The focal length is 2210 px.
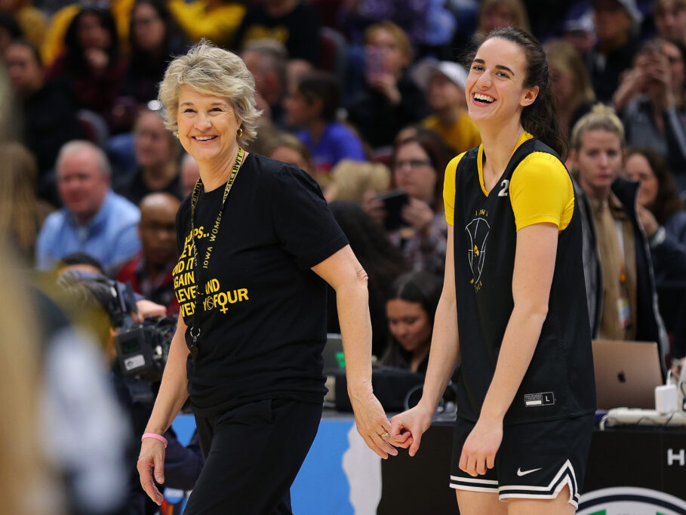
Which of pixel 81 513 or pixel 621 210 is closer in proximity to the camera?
pixel 81 513

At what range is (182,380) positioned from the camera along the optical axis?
22.1 feet

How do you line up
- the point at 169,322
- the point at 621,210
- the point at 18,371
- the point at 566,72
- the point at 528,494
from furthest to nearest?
the point at 566,72
the point at 621,210
the point at 169,322
the point at 528,494
the point at 18,371

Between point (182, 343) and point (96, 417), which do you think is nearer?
point (96, 417)

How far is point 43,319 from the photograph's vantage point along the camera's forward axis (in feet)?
8.93

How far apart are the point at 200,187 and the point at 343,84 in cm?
1373

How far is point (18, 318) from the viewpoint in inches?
87.4

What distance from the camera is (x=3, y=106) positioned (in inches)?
92.7

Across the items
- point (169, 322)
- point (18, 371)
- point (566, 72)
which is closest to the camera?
point (18, 371)

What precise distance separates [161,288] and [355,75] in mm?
7402

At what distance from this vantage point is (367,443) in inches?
253

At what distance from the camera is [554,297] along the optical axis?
19.2 feet

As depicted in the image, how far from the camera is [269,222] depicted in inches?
245

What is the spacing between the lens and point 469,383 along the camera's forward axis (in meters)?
6.05

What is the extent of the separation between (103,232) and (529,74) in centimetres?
948

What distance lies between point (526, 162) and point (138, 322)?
3533 mm

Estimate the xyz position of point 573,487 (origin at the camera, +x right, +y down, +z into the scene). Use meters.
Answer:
(0.60, 0.60, 5.76)

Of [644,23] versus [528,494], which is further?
[644,23]

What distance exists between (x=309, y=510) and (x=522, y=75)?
10.0 feet

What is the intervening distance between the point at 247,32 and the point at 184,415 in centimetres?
1103

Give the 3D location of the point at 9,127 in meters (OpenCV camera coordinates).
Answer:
(-0.38, -0.15, 2.52)

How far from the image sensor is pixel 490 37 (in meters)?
6.24

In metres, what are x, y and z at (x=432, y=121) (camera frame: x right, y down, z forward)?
(0.69, -1.05, 17.04)
